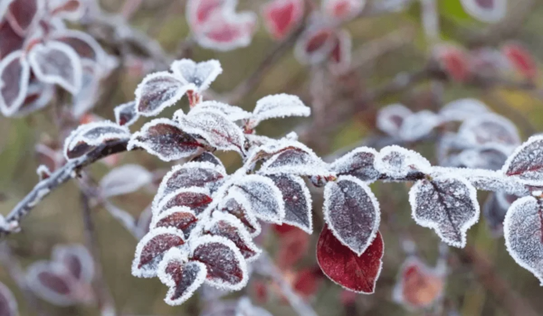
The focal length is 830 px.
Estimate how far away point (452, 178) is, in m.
0.219
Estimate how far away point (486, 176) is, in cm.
22.3
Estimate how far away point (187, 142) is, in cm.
23.2
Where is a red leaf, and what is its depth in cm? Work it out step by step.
Position in the image: (350, 262)
Opposite edges: (316, 247), (378, 276)
Size in pixels = sqrt((378 - 316)^2 + (276 - 247)^2) = 68 px
Physical size ≈ 1.9 cm
Distance = focal length * physical size / size in pixels = 830 * 1.9 / 68 = 23.2 cm
